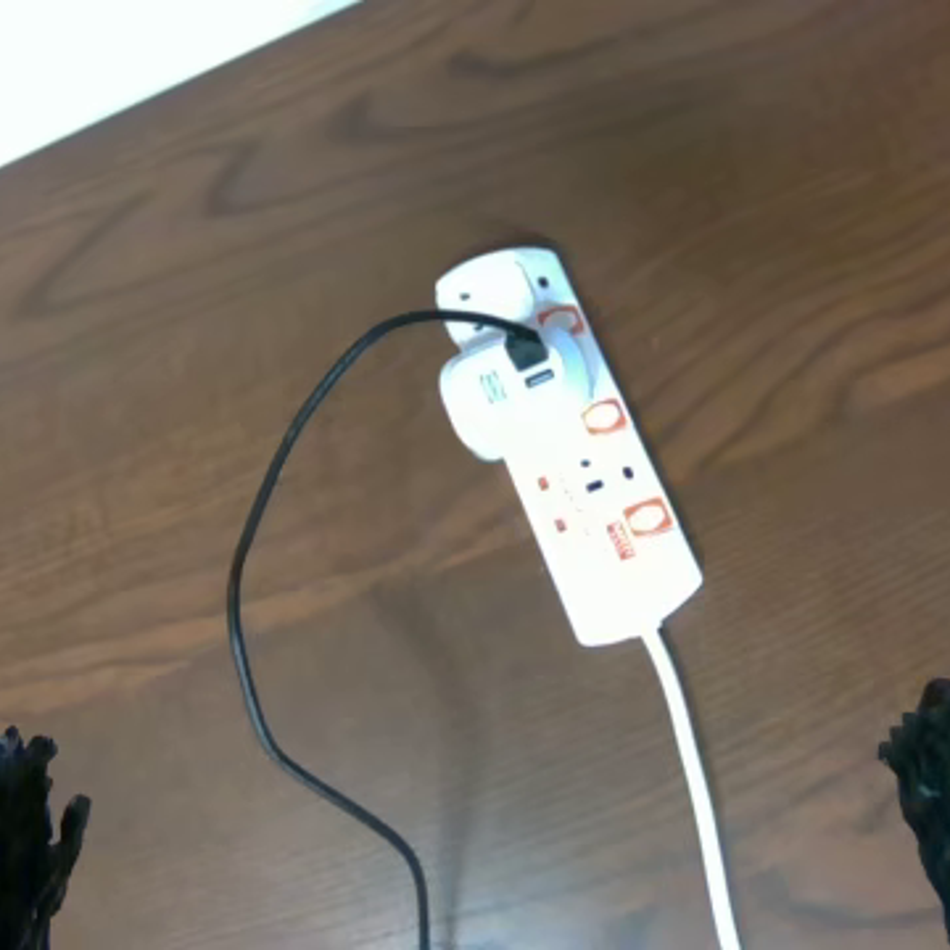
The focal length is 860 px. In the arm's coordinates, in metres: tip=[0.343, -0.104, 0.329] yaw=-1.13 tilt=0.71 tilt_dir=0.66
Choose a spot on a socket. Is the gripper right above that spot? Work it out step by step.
Socket: at (571, 489)
Going straight down, the gripper lands at: (572, 721)
Error right in the picture ≈ 0.003 m
Error up in the picture ≈ 0.108 m
Picture right, in the arm's axes = (cos(yaw), sin(yaw)) = (cos(-1.13), sin(-1.13)) = (0.427, -0.904)
Picture up, in the arm's axes = (-sin(yaw), cos(yaw)) = (0.904, 0.427)
Move = error right × picture right + error up × picture up = 0.003 × (0.427, -0.904) + 0.108 × (0.904, 0.427) = (0.099, 0.043) m
Goal = tip + move = (0.343, -0.104) + (0.099, 0.043) = (0.442, -0.061) m
Distance to move = √(0.099² + 0.043²) = 0.108 m
Lined up (within 0.02 m)? 0.108 ≥ 0.02, so no
